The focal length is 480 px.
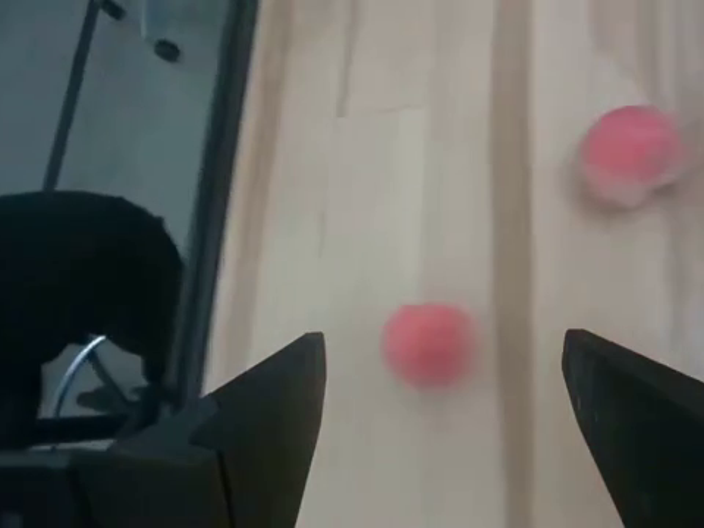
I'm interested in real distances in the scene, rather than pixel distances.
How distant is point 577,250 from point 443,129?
75 millimetres

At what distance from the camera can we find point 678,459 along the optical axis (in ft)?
0.209

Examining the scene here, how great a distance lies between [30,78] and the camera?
6.351 ft

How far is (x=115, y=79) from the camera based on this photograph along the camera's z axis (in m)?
1.701

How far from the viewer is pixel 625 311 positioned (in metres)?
0.150

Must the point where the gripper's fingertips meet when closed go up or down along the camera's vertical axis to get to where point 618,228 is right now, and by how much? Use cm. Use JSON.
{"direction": "up", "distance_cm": 3.2}

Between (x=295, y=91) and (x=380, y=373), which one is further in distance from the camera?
(x=295, y=91)

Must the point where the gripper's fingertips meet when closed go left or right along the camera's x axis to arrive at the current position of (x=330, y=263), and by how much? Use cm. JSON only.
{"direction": "left", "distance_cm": 3.0}

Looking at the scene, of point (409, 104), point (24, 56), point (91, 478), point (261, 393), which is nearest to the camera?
point (91, 478)

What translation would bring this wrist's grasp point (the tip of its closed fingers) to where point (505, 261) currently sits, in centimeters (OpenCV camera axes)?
(3.5, -2.0, 6.5)

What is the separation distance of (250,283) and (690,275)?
6.81 inches

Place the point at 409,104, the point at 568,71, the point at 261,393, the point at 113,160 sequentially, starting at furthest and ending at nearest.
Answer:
the point at 113,160 → the point at 409,104 → the point at 568,71 → the point at 261,393

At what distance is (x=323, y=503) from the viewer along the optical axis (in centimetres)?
17.9

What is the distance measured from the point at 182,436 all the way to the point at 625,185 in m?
0.152

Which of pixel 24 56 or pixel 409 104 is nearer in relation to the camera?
pixel 409 104

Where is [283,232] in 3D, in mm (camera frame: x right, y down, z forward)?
(-30, -14, 218)

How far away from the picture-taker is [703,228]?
0.146m

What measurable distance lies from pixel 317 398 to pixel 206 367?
0.135 m

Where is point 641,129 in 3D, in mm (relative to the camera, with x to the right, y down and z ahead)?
(92, -43, 142)

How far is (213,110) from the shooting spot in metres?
0.258

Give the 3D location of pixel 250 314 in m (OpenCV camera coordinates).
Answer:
(-0.044, 0.022, 0.215)

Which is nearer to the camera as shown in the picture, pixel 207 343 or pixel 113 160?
pixel 207 343

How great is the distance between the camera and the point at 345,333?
19.3 cm

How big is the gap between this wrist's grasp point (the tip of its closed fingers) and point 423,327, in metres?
0.051

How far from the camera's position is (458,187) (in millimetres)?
187

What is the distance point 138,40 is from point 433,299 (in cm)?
186.8
